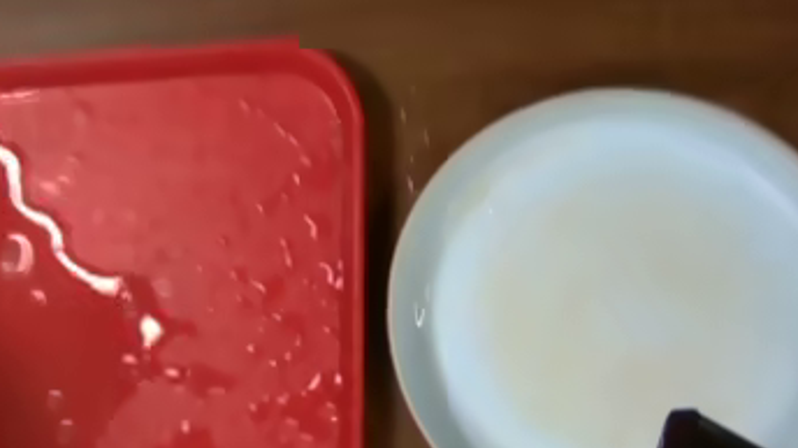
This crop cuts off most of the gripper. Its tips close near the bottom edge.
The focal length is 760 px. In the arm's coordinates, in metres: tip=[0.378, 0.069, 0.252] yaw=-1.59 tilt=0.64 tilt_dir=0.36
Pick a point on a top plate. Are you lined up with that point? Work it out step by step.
Top plate: at (636, 309)
Where the gripper would land if lowered vertically: (444, 334)
Error right in the picture ~ 0.082 m
Error up in the picture ~ 0.012 m
Picture right, in the arm's axes = (cos(yaw), sin(yaw)) = (cos(-1.59), sin(-1.59)) = (-0.019, -1.000)
Picture up, in the arm's axes = (-sin(yaw), cos(yaw)) = (1.000, -0.019)
Move = error right * picture right + error up * picture up = 0.082 * (-0.019, -1.000) + 0.012 * (1.000, -0.019) = (0.010, -0.082) m
Target = tip + move = (0.378, 0.069) + (0.010, -0.082) = (0.388, -0.013) m
Distance to move = sqrt(0.010**2 + (-0.082)**2) = 0.083 m
Lined up (within 0.02 m)? 0.083 >= 0.02, so no
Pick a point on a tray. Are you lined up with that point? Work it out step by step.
Tray: at (42, 309)
Where the gripper would land if lowered vertically: (444, 334)
Error right in the picture ~ -0.213 m
Error up in the picture ~ 0.008 m
Picture right, in the arm's axes = (cos(yaw), sin(yaw)) = (cos(-1.59), sin(-1.59)) = (-0.019, -1.000)
Picture up, in the arm's axes = (-sin(yaw), cos(yaw)) = (1.000, -0.019)
Move = error right * picture right + error up * picture up = -0.213 * (-0.019, -1.000) + 0.008 * (1.000, -0.019) = (0.012, 0.213) m
Target = tip + move = (0.378, 0.069) + (0.012, 0.213) = (0.390, 0.282) m
Distance to move = sqrt(0.012**2 + 0.213**2) = 0.213 m
Lined up (within 0.02 m)? 0.213 >= 0.02, so no
